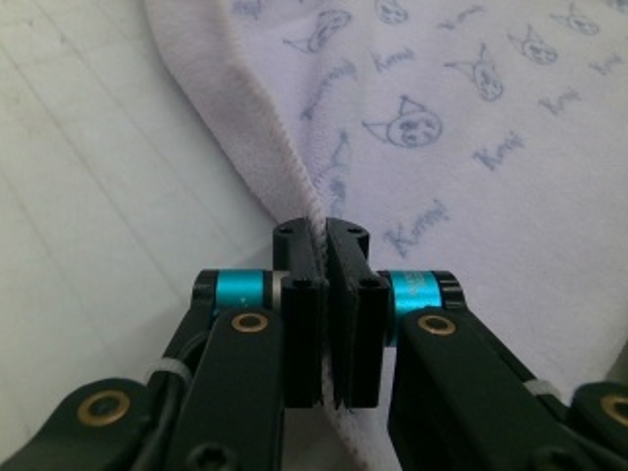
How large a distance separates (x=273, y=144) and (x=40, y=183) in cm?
6.5

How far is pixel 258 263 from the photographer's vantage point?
0.115m

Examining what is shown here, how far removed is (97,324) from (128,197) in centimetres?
3.8

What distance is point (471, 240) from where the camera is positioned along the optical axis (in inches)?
5.78

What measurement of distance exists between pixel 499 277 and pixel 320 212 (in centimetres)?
7.1

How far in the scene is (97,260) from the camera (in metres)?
0.103

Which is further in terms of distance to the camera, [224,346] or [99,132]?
[99,132]

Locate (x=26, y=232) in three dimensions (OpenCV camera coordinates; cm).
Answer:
(-7.3, -0.1, 10.2)

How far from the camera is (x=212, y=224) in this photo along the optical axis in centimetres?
11.9

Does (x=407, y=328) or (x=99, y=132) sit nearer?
(x=407, y=328)

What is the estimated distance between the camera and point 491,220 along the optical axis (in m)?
0.158

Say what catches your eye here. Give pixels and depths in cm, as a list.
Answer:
- lilac garment [485,148]: 18.0 cm

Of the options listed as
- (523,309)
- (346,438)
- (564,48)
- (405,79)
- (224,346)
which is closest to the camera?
(224,346)

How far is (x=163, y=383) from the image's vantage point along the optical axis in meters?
0.059

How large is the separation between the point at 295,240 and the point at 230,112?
0.179 feet

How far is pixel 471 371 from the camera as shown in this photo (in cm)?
6.2

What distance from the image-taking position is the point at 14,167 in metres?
0.111

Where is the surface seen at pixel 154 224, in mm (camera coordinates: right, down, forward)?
(-44, -3, 113)
